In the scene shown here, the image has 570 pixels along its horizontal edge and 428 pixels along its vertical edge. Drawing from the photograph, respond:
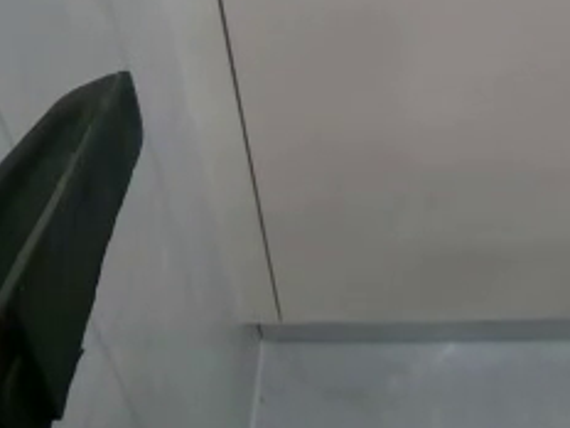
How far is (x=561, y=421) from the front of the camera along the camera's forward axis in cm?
73.8

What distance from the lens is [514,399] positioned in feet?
2.48

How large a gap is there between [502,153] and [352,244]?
148mm

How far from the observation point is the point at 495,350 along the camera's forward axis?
78.3 centimetres

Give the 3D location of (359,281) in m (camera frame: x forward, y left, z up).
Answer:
(0.679, -0.066, -0.056)

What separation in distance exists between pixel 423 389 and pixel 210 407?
24.3 cm

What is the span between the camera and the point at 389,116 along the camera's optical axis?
53.8cm

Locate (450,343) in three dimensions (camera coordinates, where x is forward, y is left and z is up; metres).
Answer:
(0.792, -0.167, -0.127)

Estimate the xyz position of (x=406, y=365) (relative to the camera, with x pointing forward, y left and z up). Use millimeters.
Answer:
(783, -121, -145)

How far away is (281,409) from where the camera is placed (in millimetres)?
766

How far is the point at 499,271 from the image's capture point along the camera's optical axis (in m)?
0.66

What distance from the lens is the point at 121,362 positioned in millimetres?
431

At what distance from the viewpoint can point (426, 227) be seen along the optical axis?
2.040 ft

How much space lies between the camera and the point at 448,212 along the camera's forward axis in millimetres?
608
